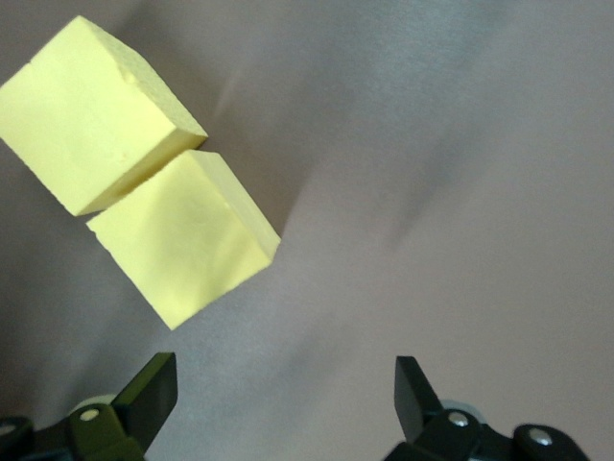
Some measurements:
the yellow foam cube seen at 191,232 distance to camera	0.17 meters
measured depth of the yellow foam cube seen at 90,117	0.16 meters
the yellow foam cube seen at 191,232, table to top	0.06 meters
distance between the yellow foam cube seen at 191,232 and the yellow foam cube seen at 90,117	0.07 meters
